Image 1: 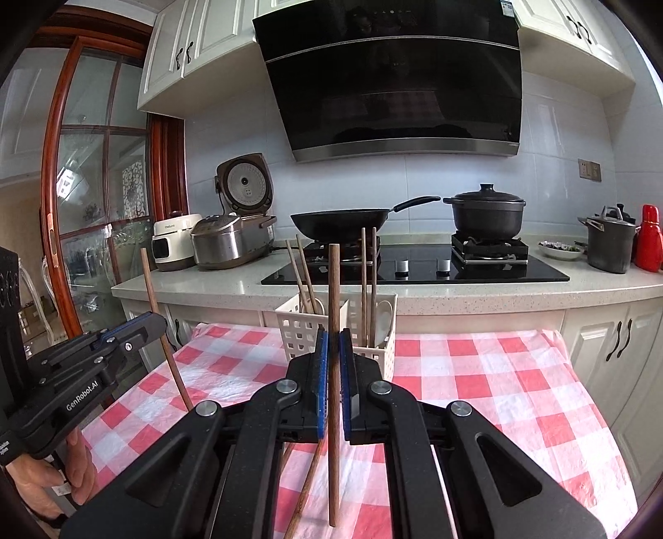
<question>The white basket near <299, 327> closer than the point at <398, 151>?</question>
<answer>Yes</answer>
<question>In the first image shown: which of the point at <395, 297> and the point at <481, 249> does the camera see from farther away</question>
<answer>The point at <481, 249></answer>
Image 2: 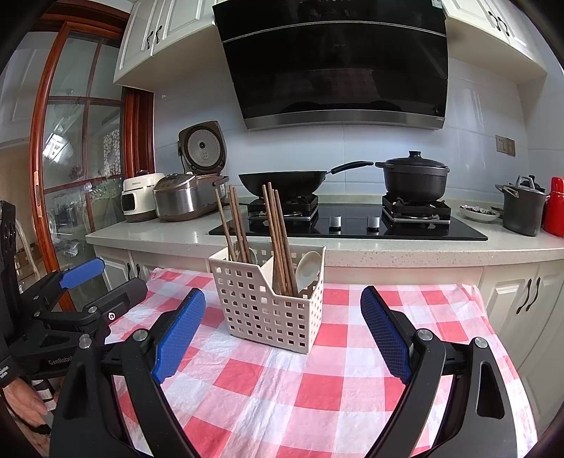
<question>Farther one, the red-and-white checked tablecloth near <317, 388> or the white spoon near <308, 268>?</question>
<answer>The white spoon</answer>
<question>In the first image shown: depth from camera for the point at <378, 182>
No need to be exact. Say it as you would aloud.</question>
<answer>One hundred centimetres</answer>
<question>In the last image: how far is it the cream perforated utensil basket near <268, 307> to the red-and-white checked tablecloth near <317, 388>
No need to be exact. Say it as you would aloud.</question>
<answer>Thirteen centimetres</answer>
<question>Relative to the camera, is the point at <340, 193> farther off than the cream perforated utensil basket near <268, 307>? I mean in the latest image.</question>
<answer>Yes</answer>
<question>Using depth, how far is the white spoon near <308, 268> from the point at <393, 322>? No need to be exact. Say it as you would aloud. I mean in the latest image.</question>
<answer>Twenty-four centimetres</answer>
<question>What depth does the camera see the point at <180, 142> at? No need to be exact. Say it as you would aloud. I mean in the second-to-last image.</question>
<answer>One hundred fifteen centimetres</answer>
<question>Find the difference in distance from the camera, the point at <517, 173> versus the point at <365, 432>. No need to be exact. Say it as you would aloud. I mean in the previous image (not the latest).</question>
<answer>Seventy-six centimetres</answer>
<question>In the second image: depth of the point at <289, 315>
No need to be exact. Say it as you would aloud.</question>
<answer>Twenty-eight centimetres</answer>
